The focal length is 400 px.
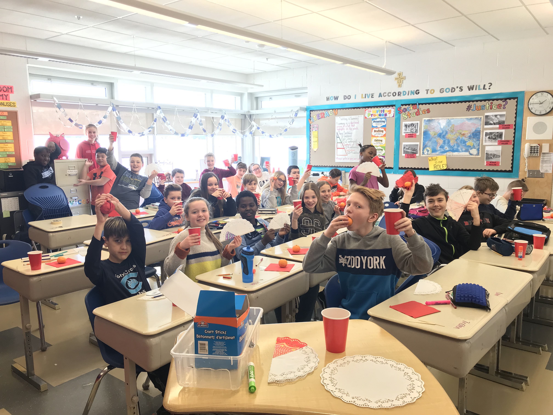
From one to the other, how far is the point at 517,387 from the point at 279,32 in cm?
520

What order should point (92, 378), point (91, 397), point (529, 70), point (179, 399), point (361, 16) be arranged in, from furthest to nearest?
1. point (529, 70)
2. point (361, 16)
3. point (92, 378)
4. point (91, 397)
5. point (179, 399)

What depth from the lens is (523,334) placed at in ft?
11.2

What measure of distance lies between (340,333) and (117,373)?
210 cm

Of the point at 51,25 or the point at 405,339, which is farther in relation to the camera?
the point at 51,25

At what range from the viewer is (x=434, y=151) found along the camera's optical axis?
7.22 meters

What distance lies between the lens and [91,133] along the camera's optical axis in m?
6.68

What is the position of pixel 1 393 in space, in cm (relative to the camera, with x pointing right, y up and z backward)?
(-181, -123, -266)

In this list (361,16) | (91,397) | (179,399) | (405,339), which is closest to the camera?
(179,399)

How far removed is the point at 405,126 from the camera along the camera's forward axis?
7500 mm

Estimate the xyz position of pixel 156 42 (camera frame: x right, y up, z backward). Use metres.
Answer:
(-1.93, 2.66, -6.48)

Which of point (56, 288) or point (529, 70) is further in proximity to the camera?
point (529, 70)

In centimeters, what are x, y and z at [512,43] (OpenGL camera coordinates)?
(366, 255, -627)

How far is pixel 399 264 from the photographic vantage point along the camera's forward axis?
2.23 metres

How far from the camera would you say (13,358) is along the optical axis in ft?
10.2

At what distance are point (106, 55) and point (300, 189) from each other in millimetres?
4270

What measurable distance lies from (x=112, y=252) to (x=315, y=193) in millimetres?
1906

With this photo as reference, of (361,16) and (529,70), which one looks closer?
(361,16)

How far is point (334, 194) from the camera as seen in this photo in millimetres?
6109

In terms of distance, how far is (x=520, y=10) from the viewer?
15.9ft

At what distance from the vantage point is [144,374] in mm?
2857

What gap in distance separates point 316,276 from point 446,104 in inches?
208

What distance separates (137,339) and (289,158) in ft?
25.5
